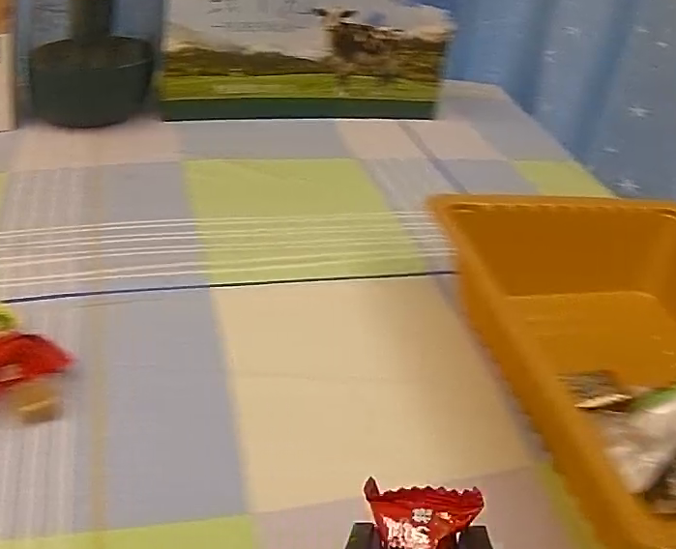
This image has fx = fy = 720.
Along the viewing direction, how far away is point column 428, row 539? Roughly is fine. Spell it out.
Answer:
fourteen centimetres
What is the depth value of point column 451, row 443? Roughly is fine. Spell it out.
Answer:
thirty-six centimetres
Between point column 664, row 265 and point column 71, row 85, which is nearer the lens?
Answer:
point column 664, row 265
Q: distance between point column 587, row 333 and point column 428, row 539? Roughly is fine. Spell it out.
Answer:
thirty-five centimetres
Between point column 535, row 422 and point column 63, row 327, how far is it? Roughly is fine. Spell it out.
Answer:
twenty-seven centimetres
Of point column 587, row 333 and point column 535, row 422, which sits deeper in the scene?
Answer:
point column 587, row 333
